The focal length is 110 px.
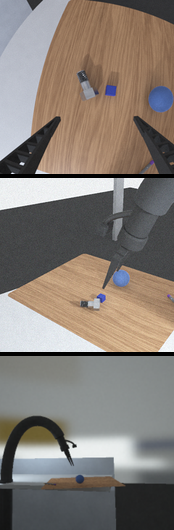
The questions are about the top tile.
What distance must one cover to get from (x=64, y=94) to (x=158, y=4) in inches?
83.29

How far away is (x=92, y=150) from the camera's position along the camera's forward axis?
0.222 m

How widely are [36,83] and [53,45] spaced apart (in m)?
0.099

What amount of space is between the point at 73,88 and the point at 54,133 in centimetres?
10.8

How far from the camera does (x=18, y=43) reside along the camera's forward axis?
266mm

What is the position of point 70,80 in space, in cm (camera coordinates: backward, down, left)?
(-24.6, -1.5, 3.7)

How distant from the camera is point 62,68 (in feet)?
0.821

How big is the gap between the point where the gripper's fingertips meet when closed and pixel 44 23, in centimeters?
29.3

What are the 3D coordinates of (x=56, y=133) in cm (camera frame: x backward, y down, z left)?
(-23.0, 10.2, 6.9)

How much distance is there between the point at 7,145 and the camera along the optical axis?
22.7 centimetres

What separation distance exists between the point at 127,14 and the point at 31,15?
29.3 cm

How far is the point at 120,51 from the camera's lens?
0.253 meters

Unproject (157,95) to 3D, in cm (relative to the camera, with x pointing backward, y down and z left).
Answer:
(-18.9, 1.7, -13.5)

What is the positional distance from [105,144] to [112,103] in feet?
0.307

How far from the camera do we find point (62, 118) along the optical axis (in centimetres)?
23.4

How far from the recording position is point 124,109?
0.233 meters

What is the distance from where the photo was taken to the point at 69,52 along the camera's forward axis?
0.255 meters

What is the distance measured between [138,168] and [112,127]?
13.8 cm

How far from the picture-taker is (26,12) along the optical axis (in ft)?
1.427
